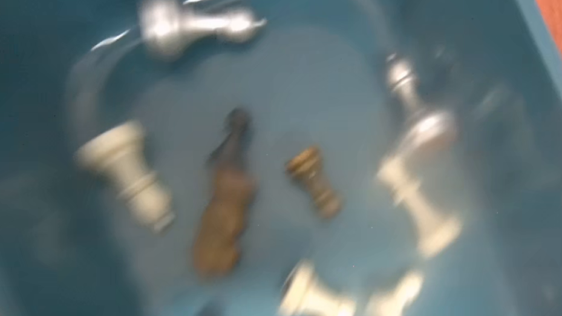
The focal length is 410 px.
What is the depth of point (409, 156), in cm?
17.7
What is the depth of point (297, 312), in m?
0.172
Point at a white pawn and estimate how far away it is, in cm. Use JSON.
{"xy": [112, 154], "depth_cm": 15.9}
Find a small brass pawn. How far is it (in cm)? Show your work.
Position in the image: (305, 167)
Opposite edges: (298, 154), (338, 212)
Span in pixels = √((338 - 298)² + (212 - 154)²) = 70 px
True span ≈ 2.9 cm
Distance from the camera = focal length · true span / span in pixels = 410 · 2.9 / 70 = 17.0 cm
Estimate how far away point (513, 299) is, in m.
0.182
